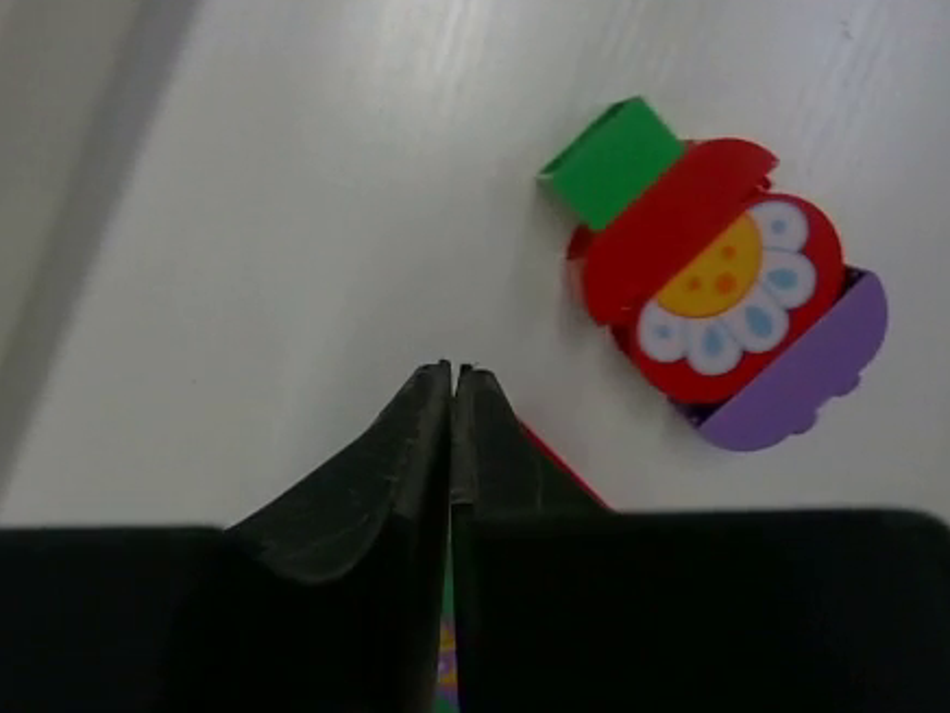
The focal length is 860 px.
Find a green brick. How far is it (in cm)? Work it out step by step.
Position in the image: (626, 149)
Endpoints: (568, 203), (659, 119)
Size in the image = sqrt((659 - 568)^2 + (203 - 119)^2) = 124 px
Real size ≈ 3.1 cm
Depth = focal length * real size / size in the image = 860 * 3.1 / 124 = 21.5 cm
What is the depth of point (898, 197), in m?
0.252
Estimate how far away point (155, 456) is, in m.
0.252
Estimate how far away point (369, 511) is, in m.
0.084
